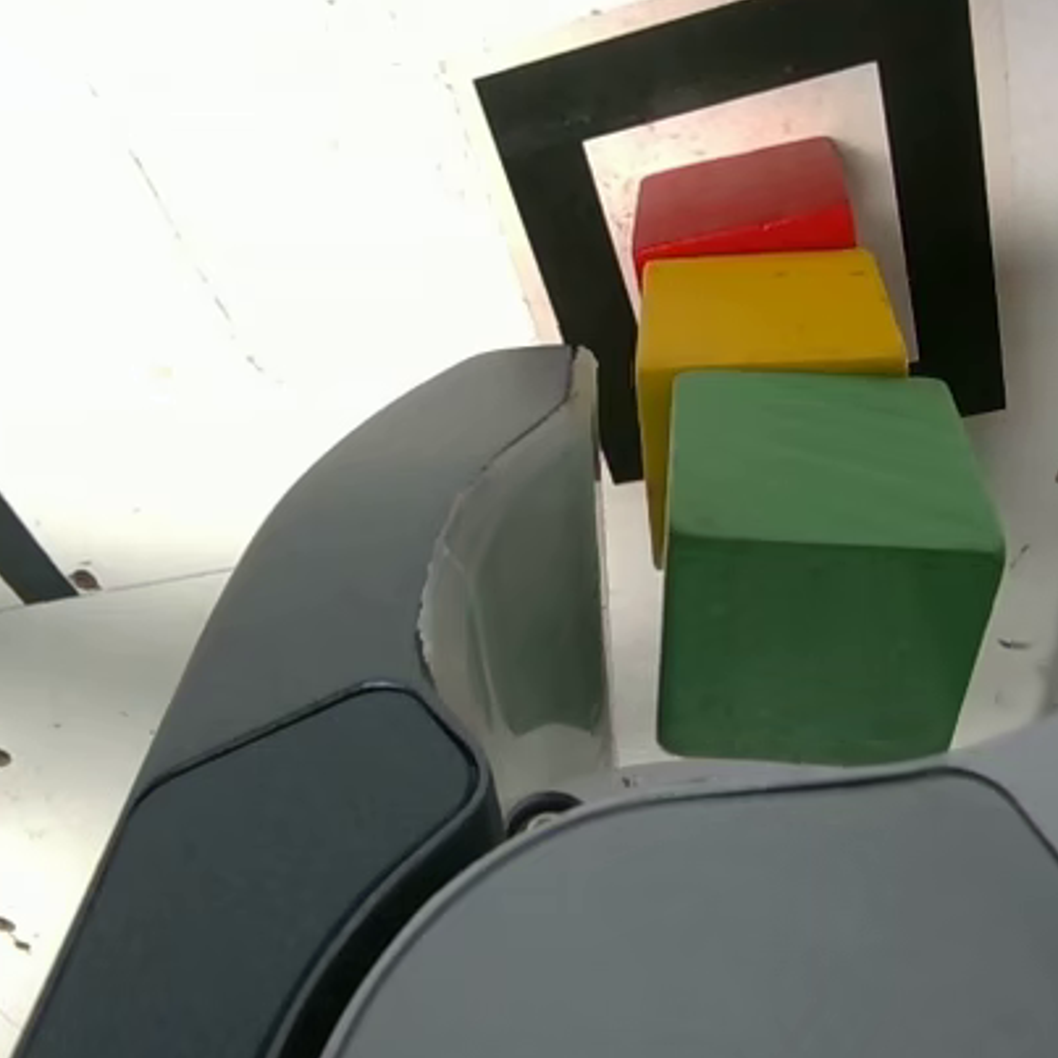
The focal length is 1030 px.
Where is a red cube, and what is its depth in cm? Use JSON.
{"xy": [767, 200], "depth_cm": 19.1}
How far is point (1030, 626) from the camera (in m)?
0.280
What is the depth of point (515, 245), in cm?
23.1
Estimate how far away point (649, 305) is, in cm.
17.4
